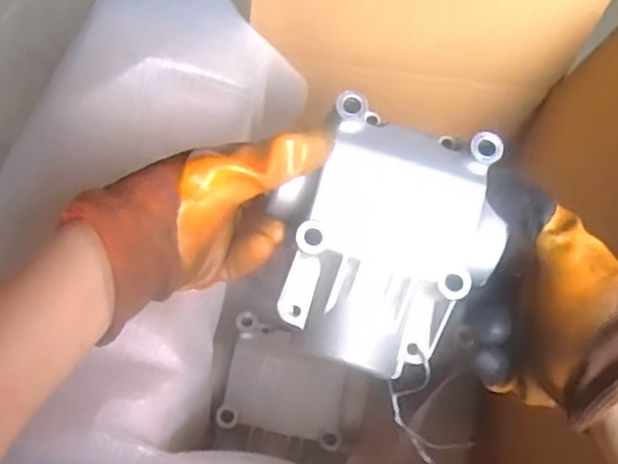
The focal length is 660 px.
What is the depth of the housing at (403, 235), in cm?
39.9
